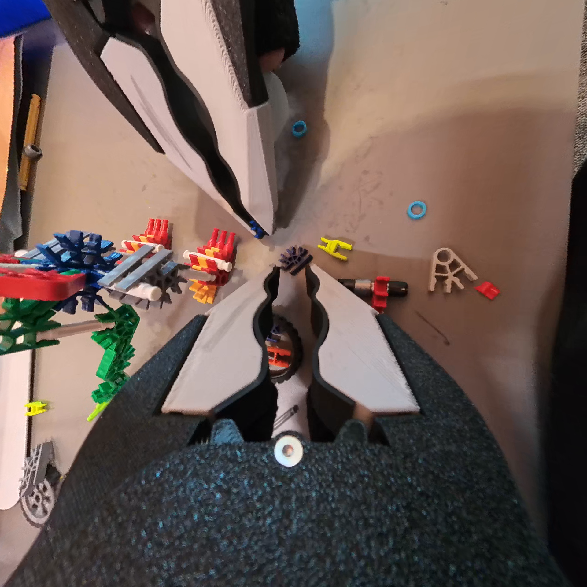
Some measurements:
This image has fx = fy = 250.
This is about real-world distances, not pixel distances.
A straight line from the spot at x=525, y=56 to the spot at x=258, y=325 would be 7.7 inches long.
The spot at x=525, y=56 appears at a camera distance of 5.1 inches.
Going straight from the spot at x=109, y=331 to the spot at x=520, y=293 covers 8.5 inches.
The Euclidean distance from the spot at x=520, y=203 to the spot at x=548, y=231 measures 0.7 inches.
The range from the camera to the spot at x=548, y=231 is 4.9 inches.
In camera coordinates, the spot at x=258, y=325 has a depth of 3.6 inches.
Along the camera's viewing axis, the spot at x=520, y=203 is 5.0 inches out.
